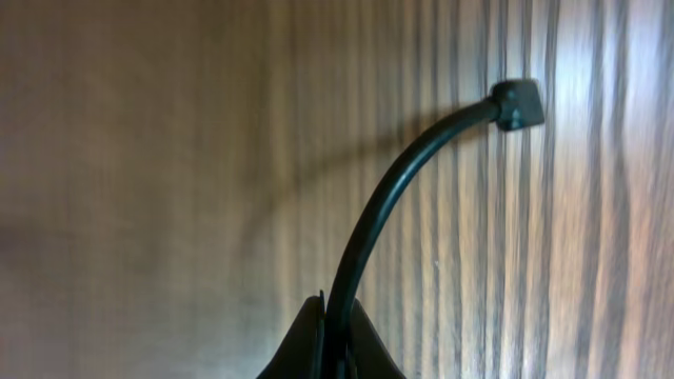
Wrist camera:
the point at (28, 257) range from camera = 13.0 centimetres
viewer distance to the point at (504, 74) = 12.6 centimetres
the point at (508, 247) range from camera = 13.3 centimetres
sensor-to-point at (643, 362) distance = 13.8 centimetres
